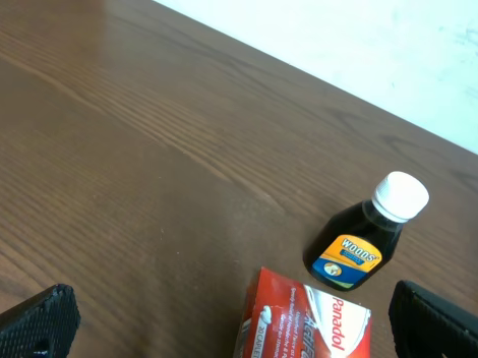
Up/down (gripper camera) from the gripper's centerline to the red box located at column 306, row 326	Down
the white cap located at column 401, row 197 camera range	21.3 centimeters
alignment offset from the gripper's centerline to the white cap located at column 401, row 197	11.4 centimeters right / 3.0 centimeters down
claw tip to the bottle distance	18.0 centimeters
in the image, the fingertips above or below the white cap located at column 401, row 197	Below
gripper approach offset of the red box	8.1 centimeters
